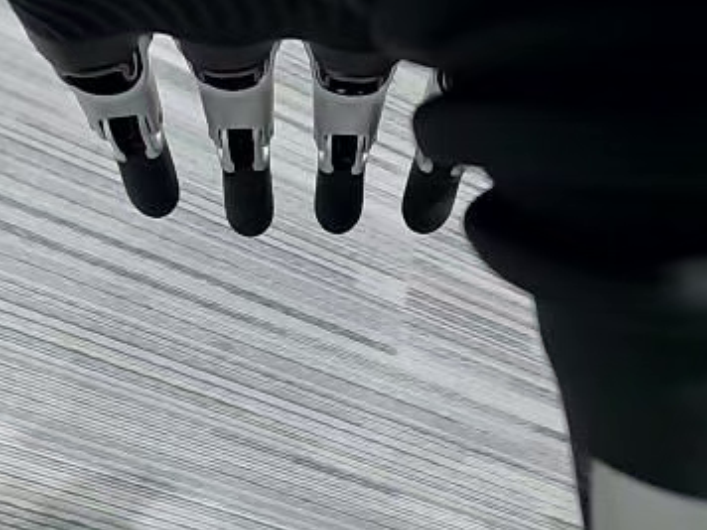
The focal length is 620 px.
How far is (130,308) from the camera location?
59.5cm

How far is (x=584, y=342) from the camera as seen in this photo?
2.57 inches

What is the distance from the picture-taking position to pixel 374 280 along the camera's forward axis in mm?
736

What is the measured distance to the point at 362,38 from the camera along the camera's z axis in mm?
96

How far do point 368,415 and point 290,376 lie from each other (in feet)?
0.309

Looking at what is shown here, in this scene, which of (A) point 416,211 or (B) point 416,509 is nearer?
(A) point 416,211

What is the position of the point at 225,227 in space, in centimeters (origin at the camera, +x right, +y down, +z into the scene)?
(-14.3, -4.1, 68.7)

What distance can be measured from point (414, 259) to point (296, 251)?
15.5cm

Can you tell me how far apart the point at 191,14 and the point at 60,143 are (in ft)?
2.108

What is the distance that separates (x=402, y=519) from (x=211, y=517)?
7.76 inches

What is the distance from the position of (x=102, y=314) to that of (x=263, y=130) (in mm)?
472

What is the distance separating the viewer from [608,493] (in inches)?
2.81

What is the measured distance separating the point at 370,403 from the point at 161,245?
0.279m

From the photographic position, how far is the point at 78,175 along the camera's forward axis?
64.4 cm

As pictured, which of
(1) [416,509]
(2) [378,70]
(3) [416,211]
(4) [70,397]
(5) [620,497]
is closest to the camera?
(5) [620,497]

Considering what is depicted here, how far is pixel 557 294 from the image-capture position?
2.54 inches

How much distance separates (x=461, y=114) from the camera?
0.215 feet

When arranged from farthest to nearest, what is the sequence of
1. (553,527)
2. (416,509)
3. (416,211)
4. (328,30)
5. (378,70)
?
(553,527), (416,509), (416,211), (378,70), (328,30)

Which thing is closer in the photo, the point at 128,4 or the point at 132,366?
the point at 128,4

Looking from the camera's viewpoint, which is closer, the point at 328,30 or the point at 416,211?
the point at 328,30

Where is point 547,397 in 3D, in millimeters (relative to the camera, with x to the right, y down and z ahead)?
(231, 162, 763)

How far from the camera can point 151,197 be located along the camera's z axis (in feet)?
0.574

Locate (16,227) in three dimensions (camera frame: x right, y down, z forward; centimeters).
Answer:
(-33.0, -3.8, 58.9)
